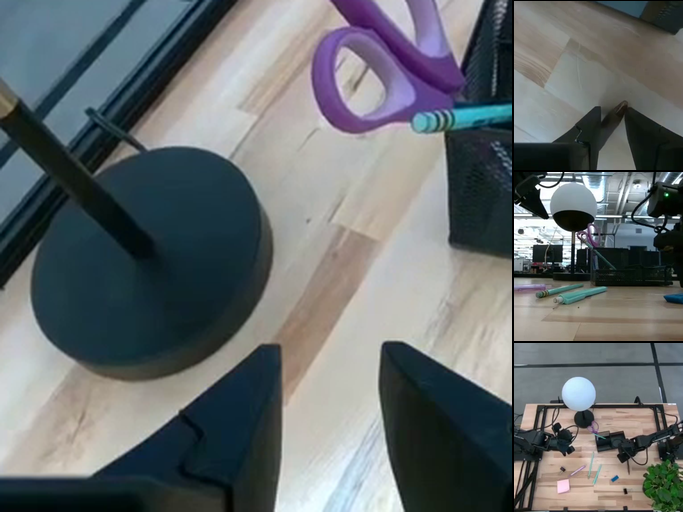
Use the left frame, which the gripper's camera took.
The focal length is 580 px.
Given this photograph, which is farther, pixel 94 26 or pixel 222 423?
pixel 94 26

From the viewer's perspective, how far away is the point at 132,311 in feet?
1.07

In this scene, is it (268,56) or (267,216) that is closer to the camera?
(267,216)

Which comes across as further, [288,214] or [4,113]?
[288,214]

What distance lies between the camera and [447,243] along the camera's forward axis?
0.31 metres

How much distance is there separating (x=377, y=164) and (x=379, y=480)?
18.6 centimetres

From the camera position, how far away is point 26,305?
0.39m

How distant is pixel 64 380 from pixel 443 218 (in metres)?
0.24

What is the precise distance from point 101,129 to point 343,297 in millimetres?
226

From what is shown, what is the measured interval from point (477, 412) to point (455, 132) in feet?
0.56

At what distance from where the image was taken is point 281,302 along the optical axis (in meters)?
0.33

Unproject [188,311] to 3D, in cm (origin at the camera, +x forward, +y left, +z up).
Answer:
(31.6, 3.6, -3.0)

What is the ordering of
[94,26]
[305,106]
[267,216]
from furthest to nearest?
[94,26] > [305,106] > [267,216]

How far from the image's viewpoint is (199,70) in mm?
456

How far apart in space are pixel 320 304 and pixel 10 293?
0.717ft

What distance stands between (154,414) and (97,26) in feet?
6.92

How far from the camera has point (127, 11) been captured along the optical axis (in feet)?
6.98

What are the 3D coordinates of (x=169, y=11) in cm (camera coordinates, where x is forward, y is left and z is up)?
(202.0, 29.2, 84.0)

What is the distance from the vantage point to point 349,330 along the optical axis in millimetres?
307

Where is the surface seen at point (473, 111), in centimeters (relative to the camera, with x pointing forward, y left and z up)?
(22.1, -8.5, 5.6)

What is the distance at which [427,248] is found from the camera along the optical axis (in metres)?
0.32

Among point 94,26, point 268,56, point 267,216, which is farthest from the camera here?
point 94,26

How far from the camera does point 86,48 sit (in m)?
2.08
